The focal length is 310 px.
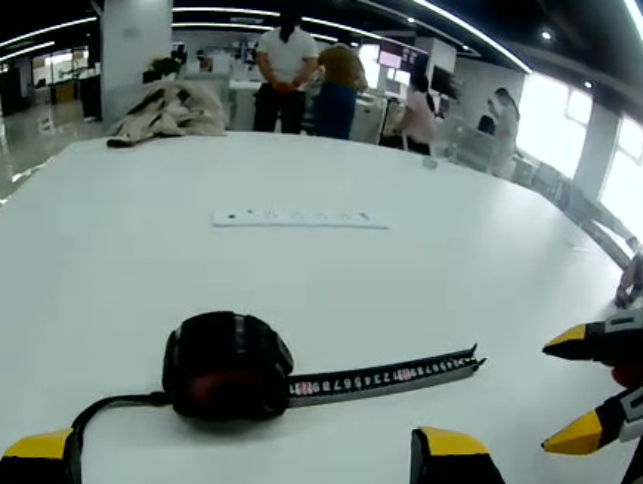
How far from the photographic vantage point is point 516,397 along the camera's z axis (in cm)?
28.1

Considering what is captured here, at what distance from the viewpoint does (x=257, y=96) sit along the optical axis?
2.48 metres

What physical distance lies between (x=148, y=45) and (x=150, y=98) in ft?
15.21

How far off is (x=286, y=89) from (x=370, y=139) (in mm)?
1313

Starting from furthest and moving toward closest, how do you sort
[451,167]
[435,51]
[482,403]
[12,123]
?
[435,51] > [12,123] > [451,167] > [482,403]

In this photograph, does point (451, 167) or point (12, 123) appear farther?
point (12, 123)

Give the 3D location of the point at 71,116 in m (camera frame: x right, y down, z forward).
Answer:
(-4.023, -2.352, 3.781)

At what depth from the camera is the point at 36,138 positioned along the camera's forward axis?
10.043 feet

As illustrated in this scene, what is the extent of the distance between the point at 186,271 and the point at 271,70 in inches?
94.59

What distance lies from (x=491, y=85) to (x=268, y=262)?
671.3cm

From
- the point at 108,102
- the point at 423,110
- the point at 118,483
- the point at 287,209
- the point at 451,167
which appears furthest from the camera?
the point at 423,110

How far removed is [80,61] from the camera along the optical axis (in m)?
3.78

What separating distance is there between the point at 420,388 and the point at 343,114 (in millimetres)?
2830

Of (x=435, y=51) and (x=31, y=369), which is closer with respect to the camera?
(x=31, y=369)

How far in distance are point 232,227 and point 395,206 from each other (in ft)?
1.15

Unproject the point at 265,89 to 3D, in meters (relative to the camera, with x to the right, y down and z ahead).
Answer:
(-0.414, -1.299, 2.415)

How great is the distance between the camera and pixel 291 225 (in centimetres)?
47.5

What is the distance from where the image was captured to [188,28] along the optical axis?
478.3 centimetres

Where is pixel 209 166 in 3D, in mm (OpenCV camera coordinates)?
(-235, -168, 636)

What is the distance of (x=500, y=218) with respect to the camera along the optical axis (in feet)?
2.64

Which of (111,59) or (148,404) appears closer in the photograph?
(148,404)

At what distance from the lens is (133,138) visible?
0.72 metres

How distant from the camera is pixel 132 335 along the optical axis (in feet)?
0.80
